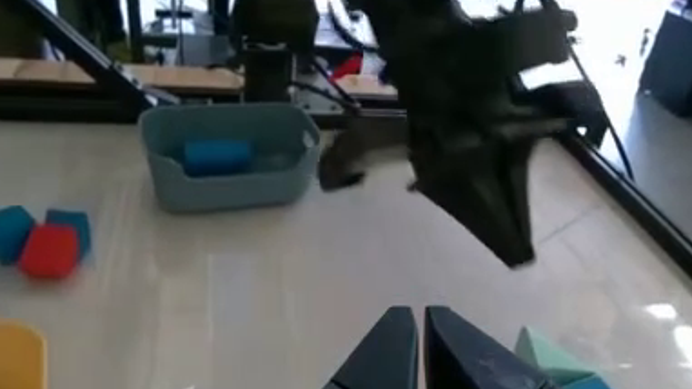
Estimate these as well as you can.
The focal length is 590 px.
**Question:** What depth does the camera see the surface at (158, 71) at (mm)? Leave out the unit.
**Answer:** 800

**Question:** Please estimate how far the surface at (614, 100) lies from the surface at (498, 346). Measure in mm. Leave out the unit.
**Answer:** 3630

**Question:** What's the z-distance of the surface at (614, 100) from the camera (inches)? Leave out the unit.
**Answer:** 131.5

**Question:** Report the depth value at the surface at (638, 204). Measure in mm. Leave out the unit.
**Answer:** 600

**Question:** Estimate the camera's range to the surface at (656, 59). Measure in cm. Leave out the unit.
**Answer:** 337.3

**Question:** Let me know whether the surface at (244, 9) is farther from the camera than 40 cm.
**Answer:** Yes

